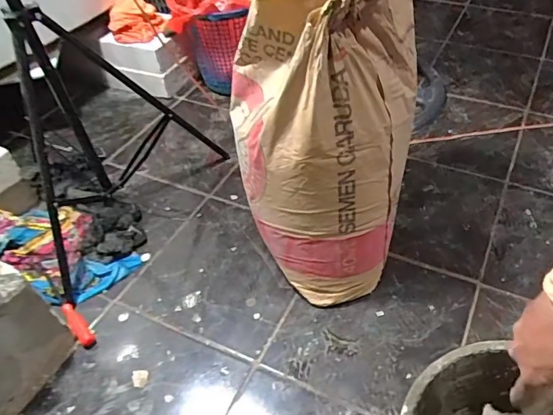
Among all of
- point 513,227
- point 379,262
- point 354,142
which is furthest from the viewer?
point 513,227

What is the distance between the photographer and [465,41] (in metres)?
1.453

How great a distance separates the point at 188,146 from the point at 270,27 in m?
0.600

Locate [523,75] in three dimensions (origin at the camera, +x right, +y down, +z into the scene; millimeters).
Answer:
(729, -390, 1300)

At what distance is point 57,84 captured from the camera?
3.030 ft

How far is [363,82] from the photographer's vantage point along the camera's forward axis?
645 mm

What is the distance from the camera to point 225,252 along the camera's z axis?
0.956m

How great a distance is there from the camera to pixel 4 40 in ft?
3.474

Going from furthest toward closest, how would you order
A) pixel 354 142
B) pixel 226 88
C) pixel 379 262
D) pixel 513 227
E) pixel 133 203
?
1. pixel 226 88
2. pixel 133 203
3. pixel 513 227
4. pixel 379 262
5. pixel 354 142

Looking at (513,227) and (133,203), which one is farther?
(133,203)

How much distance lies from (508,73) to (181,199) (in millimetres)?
1000

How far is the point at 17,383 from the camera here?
0.769m

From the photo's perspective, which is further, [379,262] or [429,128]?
[429,128]

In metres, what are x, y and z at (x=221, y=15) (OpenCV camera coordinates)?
(-0.127, -0.451, 1.116)

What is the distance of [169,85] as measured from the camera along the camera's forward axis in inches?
52.91

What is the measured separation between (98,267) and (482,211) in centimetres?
78.5

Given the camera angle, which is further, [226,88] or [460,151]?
[226,88]

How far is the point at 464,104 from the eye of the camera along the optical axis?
123.1 centimetres

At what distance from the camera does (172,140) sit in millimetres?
1219

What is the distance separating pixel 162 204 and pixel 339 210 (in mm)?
516

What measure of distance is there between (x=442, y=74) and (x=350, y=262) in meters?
0.804

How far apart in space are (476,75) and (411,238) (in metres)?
0.682

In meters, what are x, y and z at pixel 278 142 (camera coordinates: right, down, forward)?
(0.004, -0.095, 0.693)
